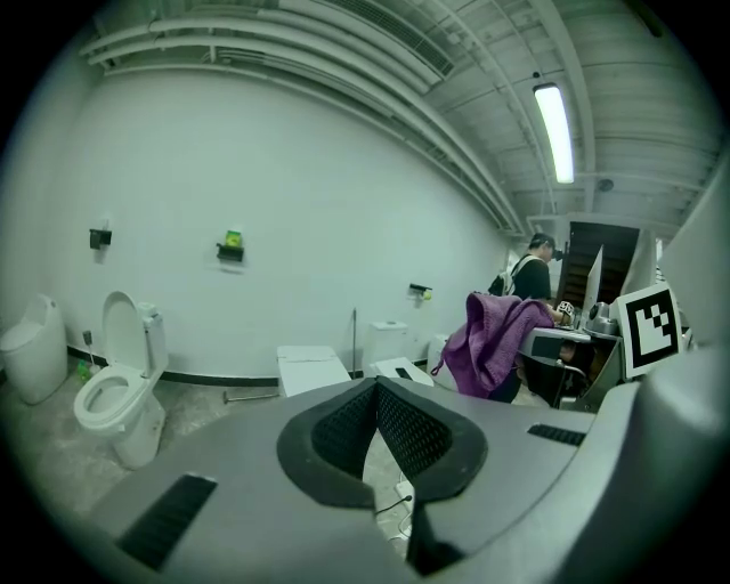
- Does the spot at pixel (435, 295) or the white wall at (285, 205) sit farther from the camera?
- The farther one is the spot at pixel (435, 295).
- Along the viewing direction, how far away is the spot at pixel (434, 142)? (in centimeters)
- Roughly 151.7 centimeters.
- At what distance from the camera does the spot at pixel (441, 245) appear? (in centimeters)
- Around 233.0 centimeters.
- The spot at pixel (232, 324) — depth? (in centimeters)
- Close to 112.5 centimeters.
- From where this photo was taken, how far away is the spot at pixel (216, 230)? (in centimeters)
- Its depth is about 96.0 centimeters.
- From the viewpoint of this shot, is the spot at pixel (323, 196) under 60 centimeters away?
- no
